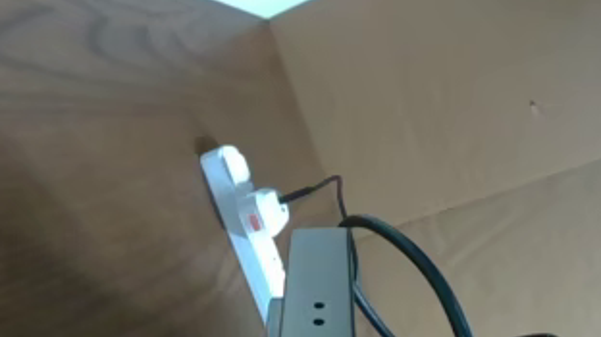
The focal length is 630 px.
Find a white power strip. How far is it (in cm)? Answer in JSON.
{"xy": [251, 208], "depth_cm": 66.0}
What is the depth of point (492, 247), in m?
1.040
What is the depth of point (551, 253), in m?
1.017
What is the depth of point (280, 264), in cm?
71.2
